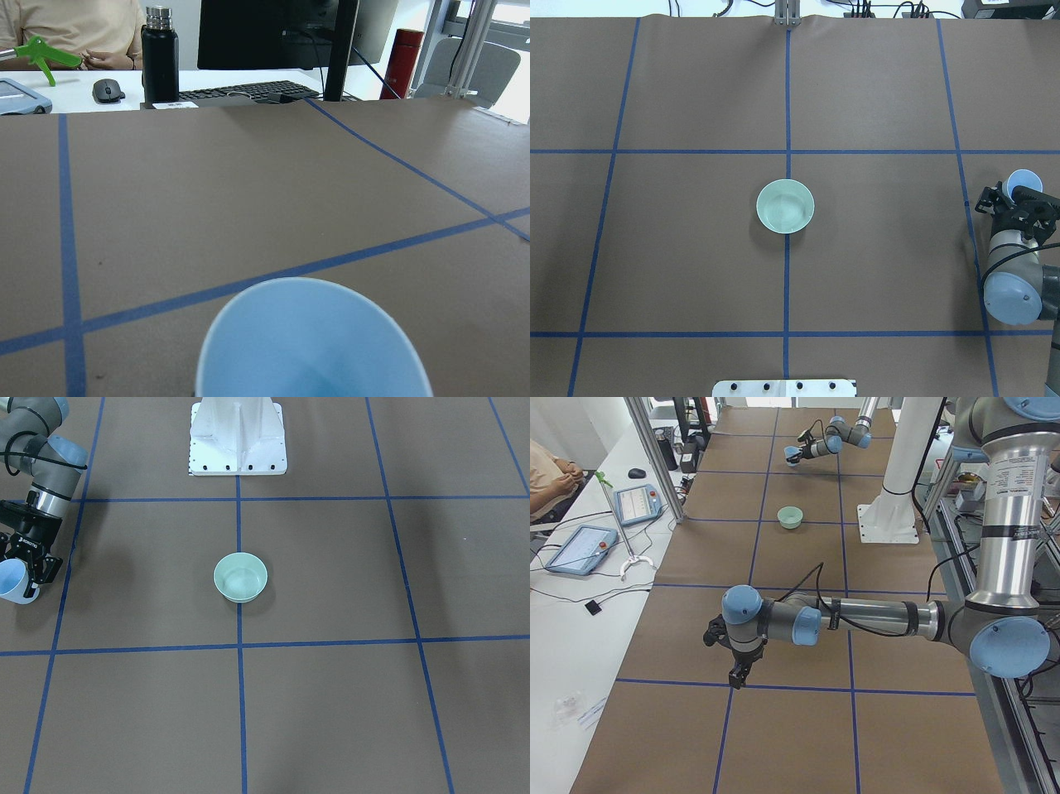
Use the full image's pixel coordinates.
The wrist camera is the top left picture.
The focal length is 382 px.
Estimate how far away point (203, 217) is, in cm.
35.1
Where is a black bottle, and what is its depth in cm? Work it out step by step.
Pixel: (160, 51)
Opposite edges: (143, 56), (178, 55)
Span in pixels = √((178 − 143)² + (56 − 55)²) = 35 px
True span ≈ 6.8 cm
Distance = focal length × true span / span in pixels = 382 × 6.8 / 35 = 74.2 cm
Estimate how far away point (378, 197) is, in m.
0.419
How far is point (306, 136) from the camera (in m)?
0.559
